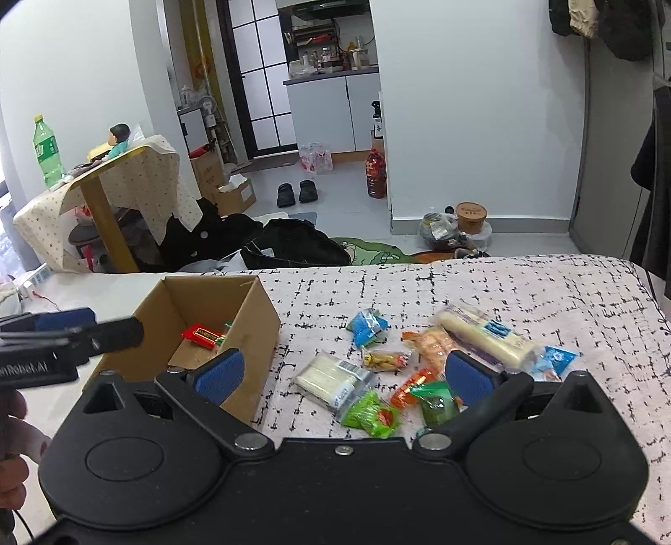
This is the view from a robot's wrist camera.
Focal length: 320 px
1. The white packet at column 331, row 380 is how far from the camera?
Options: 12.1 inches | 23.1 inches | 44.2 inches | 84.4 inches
12.1 inches
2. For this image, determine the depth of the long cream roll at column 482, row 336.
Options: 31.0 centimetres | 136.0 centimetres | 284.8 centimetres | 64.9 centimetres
31.0 centimetres
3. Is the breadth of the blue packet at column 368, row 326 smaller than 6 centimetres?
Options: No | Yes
Yes
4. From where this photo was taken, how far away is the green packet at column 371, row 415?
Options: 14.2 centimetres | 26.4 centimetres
26.4 centimetres
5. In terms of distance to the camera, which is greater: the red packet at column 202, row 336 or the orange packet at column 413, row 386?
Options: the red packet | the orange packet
the red packet
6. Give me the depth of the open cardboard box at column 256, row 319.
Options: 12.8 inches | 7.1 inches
12.8 inches
